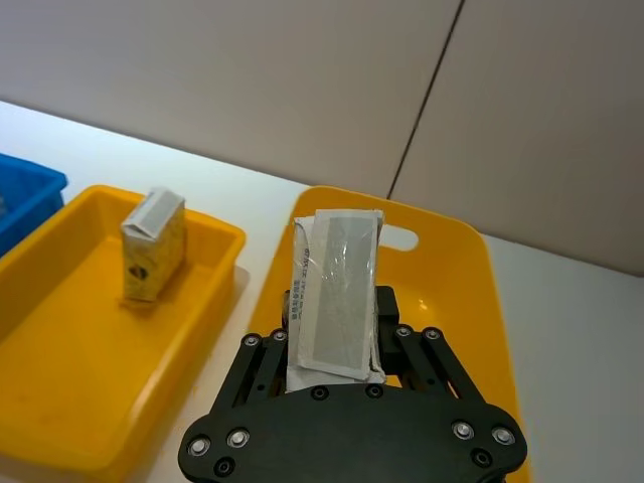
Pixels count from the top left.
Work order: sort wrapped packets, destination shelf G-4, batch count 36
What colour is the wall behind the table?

Beige

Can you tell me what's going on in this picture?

A black robotic gripper holds a pale, plastic-wrapped packet over a yellow bin, with another yellow bin holding a small box and part of a blue bin to the left.

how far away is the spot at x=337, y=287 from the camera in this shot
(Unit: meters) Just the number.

0.147

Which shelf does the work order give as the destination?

The destination shelf is G-4.

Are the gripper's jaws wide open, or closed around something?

Closed around something

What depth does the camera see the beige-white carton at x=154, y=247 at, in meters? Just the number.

0.347

